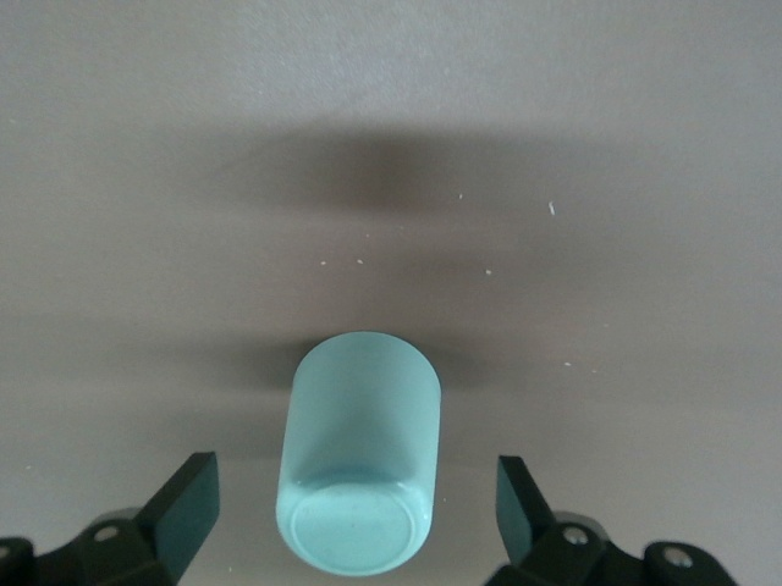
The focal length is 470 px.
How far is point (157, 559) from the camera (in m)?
0.111
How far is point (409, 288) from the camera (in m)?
0.220
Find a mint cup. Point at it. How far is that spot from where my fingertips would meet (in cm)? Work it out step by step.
Where the fingertips would meet: at (362, 466), depth ~ 16.4 cm
Mint cup: at (362, 430), depth ~ 17.4 cm
Forward = object depth - fingertip depth = 17.4 - 16.4 = 1.0 cm
Right of the fingertips ~ -0.1 cm
Down from the fingertips ~ -1.0 cm
Total distance = sqrt(forward**2 + right**2 + down**2) = sqrt(1.0**2 + (-0.1)**2 + (-1.0)**2) = 1.4 cm
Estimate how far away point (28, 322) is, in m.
0.227
